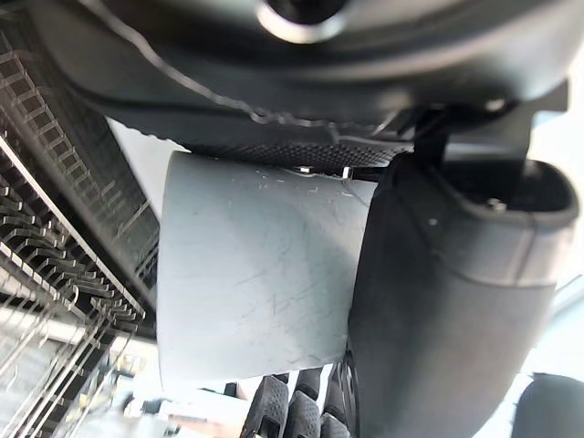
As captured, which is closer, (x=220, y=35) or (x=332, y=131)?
(x=220, y=35)

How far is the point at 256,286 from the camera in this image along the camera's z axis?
0.075 metres

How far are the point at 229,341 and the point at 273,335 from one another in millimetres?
12

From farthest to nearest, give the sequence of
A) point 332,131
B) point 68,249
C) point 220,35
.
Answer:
point 68,249, point 332,131, point 220,35

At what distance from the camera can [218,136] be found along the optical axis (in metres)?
0.065

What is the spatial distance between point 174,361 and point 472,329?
0.238 feet

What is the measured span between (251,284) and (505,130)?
0.065 m

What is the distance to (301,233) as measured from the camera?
79 millimetres

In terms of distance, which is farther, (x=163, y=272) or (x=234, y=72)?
(x=163, y=272)

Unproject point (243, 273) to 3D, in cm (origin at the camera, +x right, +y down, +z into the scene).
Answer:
(-1.7, 1.1, 7.4)

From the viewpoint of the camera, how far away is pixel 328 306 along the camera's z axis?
8.1 cm

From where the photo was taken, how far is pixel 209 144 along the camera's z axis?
0.070 meters

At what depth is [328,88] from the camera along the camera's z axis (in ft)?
0.146

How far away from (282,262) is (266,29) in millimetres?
54

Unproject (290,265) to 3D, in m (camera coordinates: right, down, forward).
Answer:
(-0.004, 0.009, 0.078)

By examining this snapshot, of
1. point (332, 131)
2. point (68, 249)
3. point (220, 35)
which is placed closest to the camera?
point (220, 35)

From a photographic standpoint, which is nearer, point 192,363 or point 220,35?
point 220,35

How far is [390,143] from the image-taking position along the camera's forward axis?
6.4cm

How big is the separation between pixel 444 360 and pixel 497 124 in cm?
4.4

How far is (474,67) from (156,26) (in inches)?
1.85

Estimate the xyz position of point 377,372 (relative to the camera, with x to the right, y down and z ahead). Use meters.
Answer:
(0.018, 0.034, 0.066)

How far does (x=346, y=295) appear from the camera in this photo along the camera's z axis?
8.2 centimetres

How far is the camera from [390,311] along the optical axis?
0.197ft
